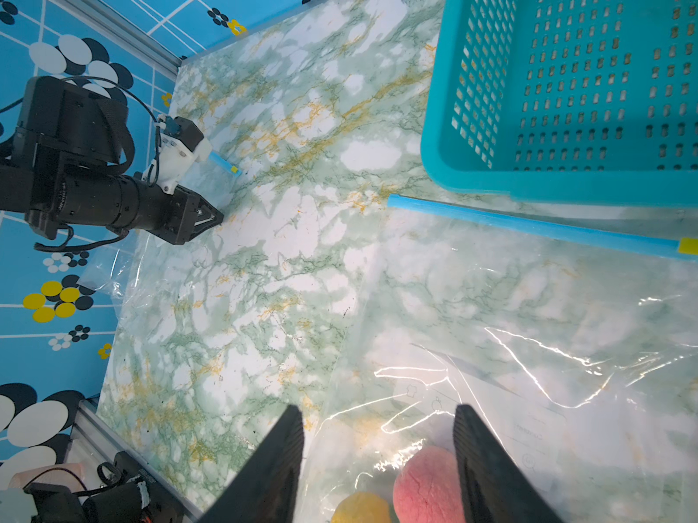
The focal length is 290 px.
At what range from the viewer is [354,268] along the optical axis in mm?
331

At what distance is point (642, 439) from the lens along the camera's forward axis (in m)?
0.186

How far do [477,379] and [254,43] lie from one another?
0.595 meters

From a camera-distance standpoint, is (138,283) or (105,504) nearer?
(105,504)

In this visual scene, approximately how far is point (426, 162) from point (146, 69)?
0.771 metres

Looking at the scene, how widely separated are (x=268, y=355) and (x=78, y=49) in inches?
26.66

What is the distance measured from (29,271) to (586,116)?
85.6 cm

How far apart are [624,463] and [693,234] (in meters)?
0.157

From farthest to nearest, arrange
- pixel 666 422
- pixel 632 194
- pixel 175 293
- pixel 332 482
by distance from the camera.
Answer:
pixel 175 293 → pixel 332 482 → pixel 666 422 → pixel 632 194

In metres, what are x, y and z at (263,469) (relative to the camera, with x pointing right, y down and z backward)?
(-0.019, 0.044, -0.068)

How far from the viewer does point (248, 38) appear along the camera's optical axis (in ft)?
1.753

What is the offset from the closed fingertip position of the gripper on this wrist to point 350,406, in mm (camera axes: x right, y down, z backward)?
(-5, 91, -210)

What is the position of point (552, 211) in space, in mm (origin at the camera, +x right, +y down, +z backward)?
(174, -40, -237)

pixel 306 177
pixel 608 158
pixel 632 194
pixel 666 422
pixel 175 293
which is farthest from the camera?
pixel 175 293

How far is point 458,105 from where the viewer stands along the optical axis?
0.205 metres

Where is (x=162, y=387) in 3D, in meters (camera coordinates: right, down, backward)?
(-0.294, 0.185, -0.489)

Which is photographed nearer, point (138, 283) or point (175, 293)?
point (175, 293)

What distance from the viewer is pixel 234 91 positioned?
52.8cm

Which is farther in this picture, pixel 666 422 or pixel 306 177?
pixel 306 177

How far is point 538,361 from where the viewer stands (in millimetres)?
224

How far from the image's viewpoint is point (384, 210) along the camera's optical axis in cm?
32.2

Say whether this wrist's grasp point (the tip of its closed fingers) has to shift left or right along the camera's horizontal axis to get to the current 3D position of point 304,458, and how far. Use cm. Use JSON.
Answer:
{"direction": "left", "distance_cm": 5.4}

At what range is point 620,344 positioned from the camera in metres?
0.200

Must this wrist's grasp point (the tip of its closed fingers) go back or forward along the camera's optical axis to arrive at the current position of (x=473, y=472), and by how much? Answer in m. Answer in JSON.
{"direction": "back", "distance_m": 0.022}

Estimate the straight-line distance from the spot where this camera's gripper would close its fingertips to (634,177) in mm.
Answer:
163

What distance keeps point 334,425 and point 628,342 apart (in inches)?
10.42

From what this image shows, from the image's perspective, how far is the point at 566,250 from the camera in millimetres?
227
